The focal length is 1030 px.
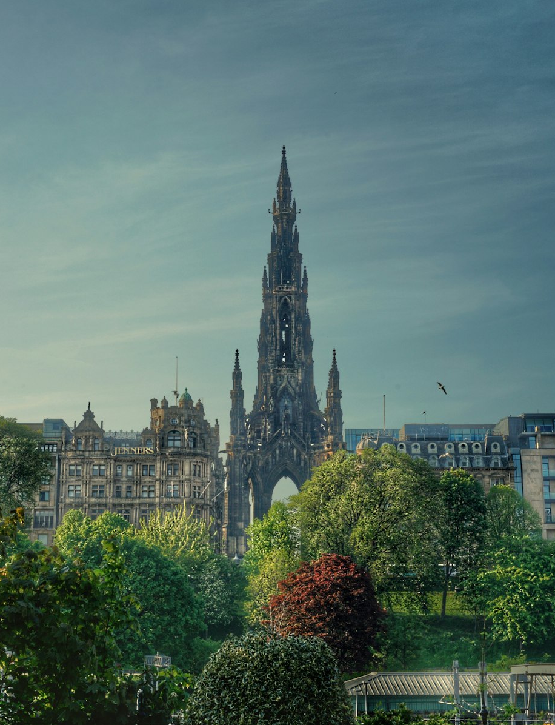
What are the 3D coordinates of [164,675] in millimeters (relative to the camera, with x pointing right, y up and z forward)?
(-3482, -9650, 31731)

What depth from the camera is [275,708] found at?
24579mm

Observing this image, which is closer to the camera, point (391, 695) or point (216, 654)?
point (216, 654)

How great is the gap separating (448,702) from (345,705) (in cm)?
3235

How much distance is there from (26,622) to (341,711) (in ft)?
31.4

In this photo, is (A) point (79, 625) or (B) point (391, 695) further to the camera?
(B) point (391, 695)

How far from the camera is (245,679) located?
24835mm

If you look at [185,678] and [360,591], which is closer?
[185,678]

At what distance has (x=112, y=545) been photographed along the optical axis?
32.1m

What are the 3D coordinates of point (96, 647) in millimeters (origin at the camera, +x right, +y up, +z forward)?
(-5413, -8492, 30729)

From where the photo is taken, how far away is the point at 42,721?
29900 mm

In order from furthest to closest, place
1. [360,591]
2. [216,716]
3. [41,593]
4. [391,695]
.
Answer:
[360,591] > [391,695] > [41,593] > [216,716]

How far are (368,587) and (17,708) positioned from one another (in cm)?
4696

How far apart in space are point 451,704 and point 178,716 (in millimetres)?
31953

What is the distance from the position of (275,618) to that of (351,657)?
6.40m

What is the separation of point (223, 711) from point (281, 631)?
154ft

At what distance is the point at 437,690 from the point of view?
6191cm

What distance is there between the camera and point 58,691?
29.8 meters

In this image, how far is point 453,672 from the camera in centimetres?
6145

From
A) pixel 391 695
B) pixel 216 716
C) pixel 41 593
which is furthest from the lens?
pixel 391 695

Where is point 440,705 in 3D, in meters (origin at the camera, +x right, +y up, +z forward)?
(9.61, -20.28, 60.72)

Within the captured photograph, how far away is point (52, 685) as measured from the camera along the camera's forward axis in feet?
98.4

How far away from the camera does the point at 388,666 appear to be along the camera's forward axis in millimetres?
79436
